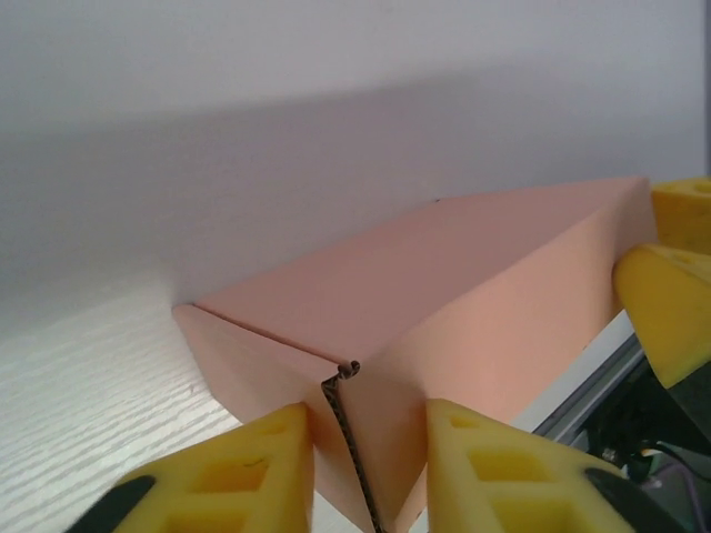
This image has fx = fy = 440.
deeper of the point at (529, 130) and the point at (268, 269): the point at (529, 130)
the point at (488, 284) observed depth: 0.106 m
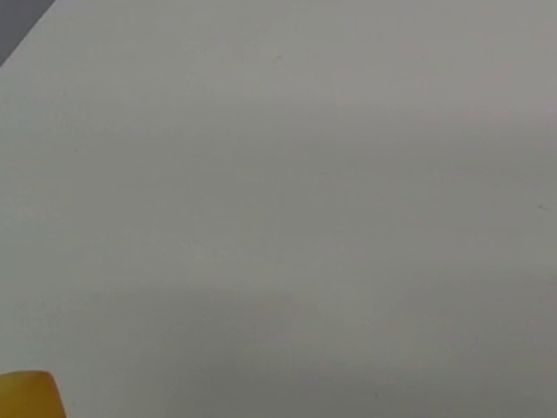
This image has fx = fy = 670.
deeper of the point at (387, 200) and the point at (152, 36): the point at (152, 36)
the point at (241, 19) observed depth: 0.307 m
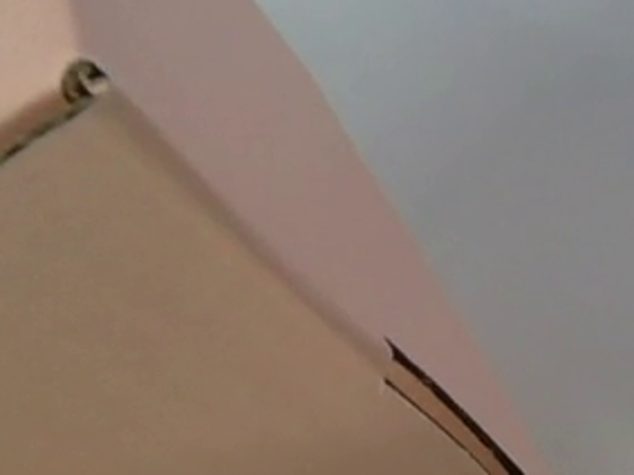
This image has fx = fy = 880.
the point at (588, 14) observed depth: 0.293 m
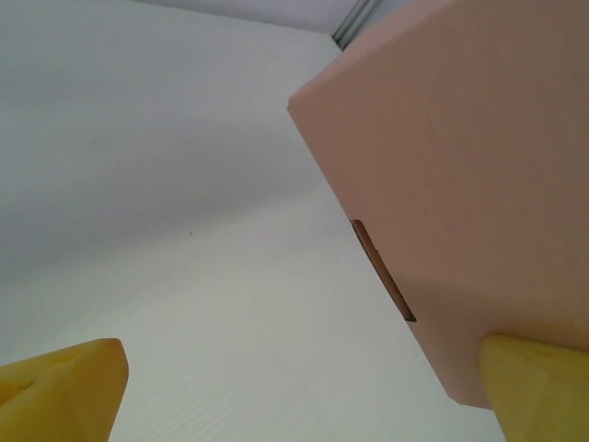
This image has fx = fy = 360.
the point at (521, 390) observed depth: 0.078 m
